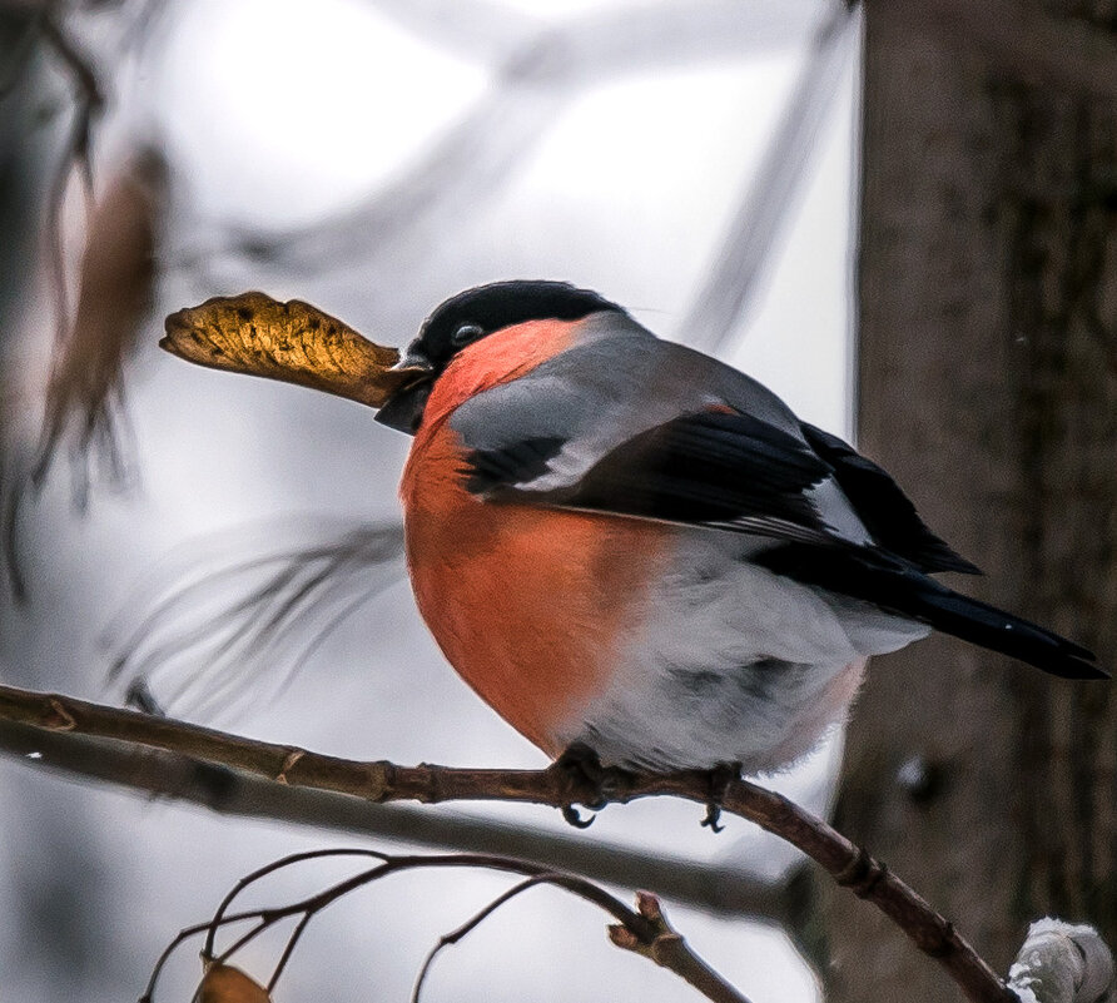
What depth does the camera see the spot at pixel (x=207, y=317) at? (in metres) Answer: ~0.389 m
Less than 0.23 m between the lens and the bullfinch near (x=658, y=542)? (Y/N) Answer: N
